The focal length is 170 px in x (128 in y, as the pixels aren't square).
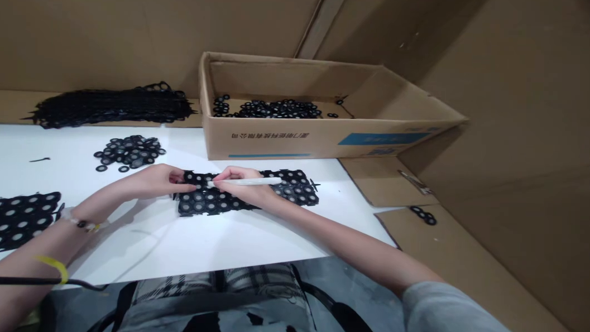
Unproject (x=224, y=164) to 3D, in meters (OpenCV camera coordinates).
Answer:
(-0.151, -0.005, 0.362)

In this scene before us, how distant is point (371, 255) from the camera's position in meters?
0.287

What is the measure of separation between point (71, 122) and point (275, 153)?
0.470 m

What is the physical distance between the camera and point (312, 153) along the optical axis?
0.428 meters

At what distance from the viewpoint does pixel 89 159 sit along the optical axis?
0.231 metres

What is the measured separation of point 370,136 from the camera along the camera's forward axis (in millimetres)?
413

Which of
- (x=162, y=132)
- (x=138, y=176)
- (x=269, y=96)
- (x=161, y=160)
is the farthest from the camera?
(x=269, y=96)

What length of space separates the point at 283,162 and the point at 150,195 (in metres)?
0.291

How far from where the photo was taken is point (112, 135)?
0.921 ft

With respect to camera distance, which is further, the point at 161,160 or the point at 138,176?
the point at 161,160

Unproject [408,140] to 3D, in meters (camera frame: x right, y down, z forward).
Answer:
(0.226, -0.072, 0.476)

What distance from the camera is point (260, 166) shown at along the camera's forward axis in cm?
39.2

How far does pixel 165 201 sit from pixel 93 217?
109 millimetres

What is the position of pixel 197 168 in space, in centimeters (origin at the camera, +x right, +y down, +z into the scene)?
(-19.6, 0.6, 32.2)

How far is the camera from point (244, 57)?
393 millimetres

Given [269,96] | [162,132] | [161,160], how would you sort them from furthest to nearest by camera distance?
1. [269,96]
2. [162,132]
3. [161,160]

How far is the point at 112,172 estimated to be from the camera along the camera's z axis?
23.9 cm

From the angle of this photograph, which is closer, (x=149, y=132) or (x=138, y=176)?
(x=138, y=176)

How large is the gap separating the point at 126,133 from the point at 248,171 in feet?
1.055

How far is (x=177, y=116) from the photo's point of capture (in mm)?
382

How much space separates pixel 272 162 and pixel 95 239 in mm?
360

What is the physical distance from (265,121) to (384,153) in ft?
1.153
